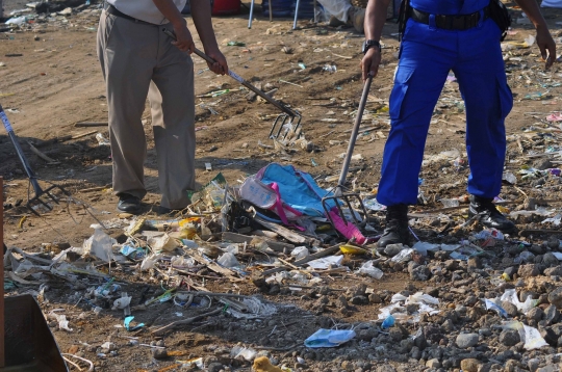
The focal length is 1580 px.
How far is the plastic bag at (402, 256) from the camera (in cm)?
985.2
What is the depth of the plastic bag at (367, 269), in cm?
958.6
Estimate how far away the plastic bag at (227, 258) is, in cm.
978.9
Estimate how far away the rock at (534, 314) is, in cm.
821.1
